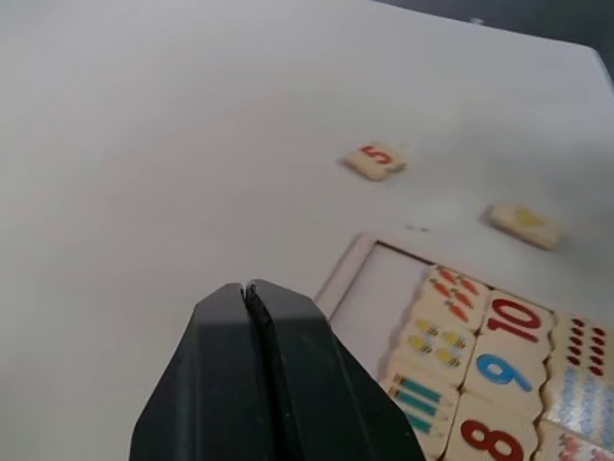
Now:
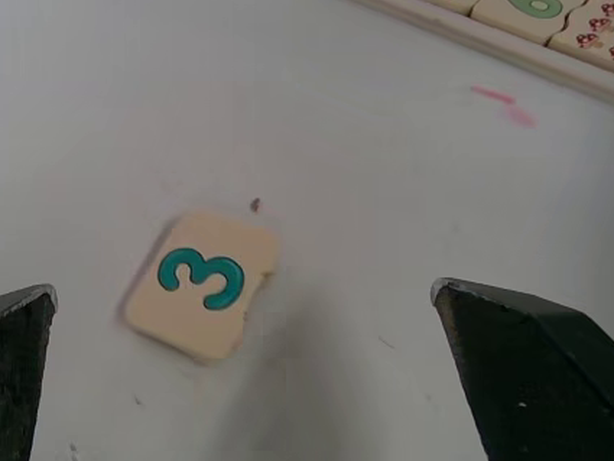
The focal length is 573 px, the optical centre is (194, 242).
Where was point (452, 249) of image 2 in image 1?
out of view
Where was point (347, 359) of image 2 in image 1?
out of view
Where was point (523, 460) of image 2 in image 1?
on the gripper
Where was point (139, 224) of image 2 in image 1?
out of view
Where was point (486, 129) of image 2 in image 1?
out of view
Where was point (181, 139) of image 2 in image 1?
out of view
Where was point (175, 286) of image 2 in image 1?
out of view
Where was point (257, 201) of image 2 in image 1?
out of view
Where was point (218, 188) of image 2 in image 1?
out of view
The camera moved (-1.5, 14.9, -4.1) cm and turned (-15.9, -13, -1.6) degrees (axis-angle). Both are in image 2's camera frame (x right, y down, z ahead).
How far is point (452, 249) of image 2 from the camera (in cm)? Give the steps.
Match in image 1: out of view, so can't triangulate
Estimated depth ≈ 14.2 cm
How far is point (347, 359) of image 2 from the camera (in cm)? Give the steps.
Match in image 1: out of view, so can't triangulate
Estimated depth ≈ 12.7 cm
